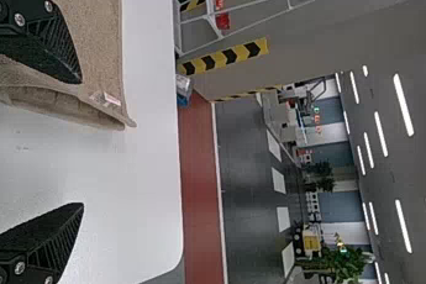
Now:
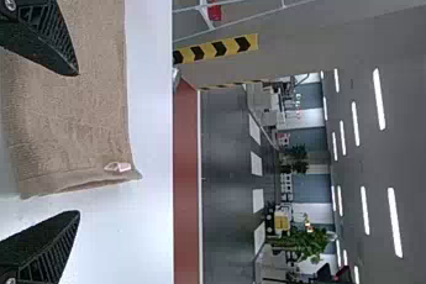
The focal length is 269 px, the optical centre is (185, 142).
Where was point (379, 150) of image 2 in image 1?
[410, 158]
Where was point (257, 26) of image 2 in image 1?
[265, 31]
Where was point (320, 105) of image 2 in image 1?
[341, 119]
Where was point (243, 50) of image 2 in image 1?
[254, 55]
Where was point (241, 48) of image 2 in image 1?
[251, 54]
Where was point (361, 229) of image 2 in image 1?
[401, 247]
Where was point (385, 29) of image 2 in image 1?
[399, 20]
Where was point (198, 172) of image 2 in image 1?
[217, 189]
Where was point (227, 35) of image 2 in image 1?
[237, 42]
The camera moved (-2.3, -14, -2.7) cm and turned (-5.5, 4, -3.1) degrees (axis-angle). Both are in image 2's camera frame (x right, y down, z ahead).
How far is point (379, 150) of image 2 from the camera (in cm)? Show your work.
Match in image 1: (410, 158)
Lens distortion: small
Without the rotation = (410, 158) rotated by (5.5, -4, 3.1) degrees = (379, 143)
Parallax in y = 143 − 150 = -7 px, too small to triangulate
Estimated depth ≈ 582.7 cm
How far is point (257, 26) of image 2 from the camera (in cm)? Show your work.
Match in image 1: (265, 31)
Lens distortion: small
Without the rotation = (265, 31) rotated by (5.5, -4, 3.1) degrees = (255, 6)
Parallax in y = 6 − 26 = -20 px
Pixels from centre = 6 − 142 = -136 px
Depth = (focal length × move down − pixels from centre × move ahead) / parallax = (269 × (-14) − (-136) × (-2.7)) / (-20) = (-3766 − 367.2) / (-20) = -4133.2 / (-20) = 206.7 cm
